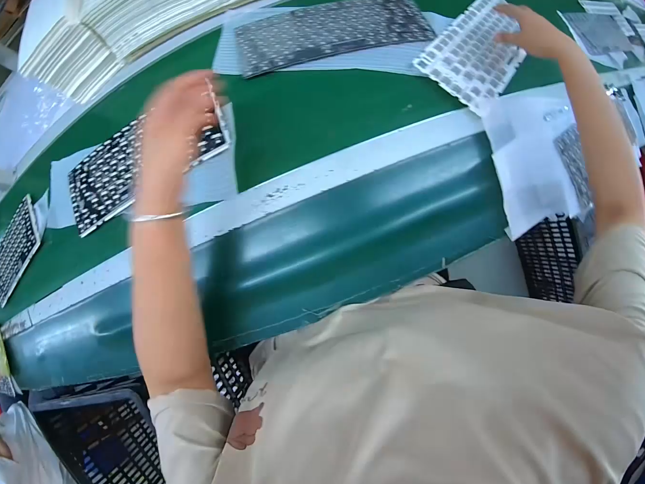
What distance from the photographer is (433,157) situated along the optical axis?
0.386 meters

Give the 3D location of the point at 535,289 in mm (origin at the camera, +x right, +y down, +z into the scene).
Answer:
(906, 208, 1001)

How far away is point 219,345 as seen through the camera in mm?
365

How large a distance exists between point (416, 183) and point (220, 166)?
0.874 ft

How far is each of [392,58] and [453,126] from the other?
133 millimetres

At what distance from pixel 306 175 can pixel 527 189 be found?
1.024 feet

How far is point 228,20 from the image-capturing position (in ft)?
1.205

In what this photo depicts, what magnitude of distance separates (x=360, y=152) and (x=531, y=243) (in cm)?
96.7

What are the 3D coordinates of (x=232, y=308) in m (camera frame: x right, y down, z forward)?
(-0.123, 0.092, 0.382)

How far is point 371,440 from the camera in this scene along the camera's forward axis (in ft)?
0.548

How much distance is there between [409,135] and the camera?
0.358 m

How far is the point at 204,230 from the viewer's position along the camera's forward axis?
1.213ft

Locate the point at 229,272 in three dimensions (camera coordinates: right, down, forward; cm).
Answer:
(-12.6, 4.3, 38.9)

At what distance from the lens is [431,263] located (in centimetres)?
36.1

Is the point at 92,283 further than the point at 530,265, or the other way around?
the point at 530,265

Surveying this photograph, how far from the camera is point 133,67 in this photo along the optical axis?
1.235ft

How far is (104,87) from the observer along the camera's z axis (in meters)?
0.376

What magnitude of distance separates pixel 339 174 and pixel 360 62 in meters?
0.173

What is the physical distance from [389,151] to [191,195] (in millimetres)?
270
